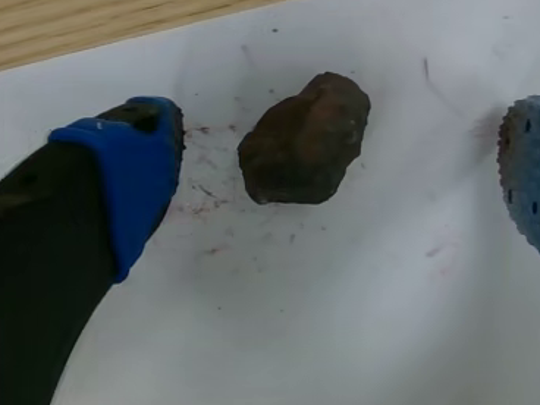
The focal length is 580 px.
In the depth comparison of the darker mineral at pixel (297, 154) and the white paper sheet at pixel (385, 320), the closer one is the darker mineral.
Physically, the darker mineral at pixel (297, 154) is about 3 cm in length.
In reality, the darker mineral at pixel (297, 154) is 2 cm wide.
